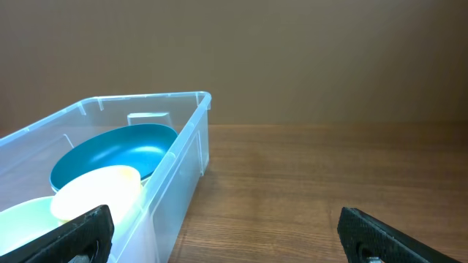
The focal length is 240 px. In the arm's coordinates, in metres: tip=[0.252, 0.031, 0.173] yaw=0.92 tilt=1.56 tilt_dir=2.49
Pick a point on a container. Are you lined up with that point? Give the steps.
Container: at (33, 147)
Where the gripper would land if lowered straight down: below the image
Error right in the image ≈ -0.310 m
Error up in the image ≈ 0.238 m
Image right, in the arm's axes = (cos(yaw), sin(yaw)) = (cos(0.92), sin(0.92)) = (0.606, 0.796)
Image up, in the arm's axes = (-sin(yaw), cos(yaw)) = (-0.796, 0.606)
Move = error right * image right + error up * image up = -0.310 * (0.606, 0.796) + 0.238 * (-0.796, 0.606) = (-0.377, -0.103) m
Target = tip + move = (0.252, 0.031) + (-0.377, -0.103) = (-0.125, -0.072) m
Distance to move = sqrt((-0.377)^2 + (-0.103)^2) = 0.391 m
Lined up (within 0.02 m)? 0.391 >= 0.02, so no
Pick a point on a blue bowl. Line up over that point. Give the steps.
Blue bowl: at (134, 145)
Where the gripper would land if lowered straight down: below the image
Error right in the image ≈ -0.208 m
Error up in the image ≈ 0.339 m
Image right, in the arm's axes = (cos(yaw), sin(yaw)) = (cos(0.92), sin(0.92)) = (0.606, 0.796)
Image up, in the arm's axes = (-sin(yaw), cos(yaw)) = (-0.796, 0.606)
Move = error right * image right + error up * image up = -0.208 * (0.606, 0.796) + 0.339 * (-0.796, 0.606) = (-0.396, 0.040) m
Target = tip + move = (0.252, 0.031) + (-0.396, 0.040) = (-0.144, 0.071) m
Distance to move = sqrt((-0.396)^2 + 0.040^2) = 0.398 m
Already lined up (within 0.02 m)? 0.398 >= 0.02, so no
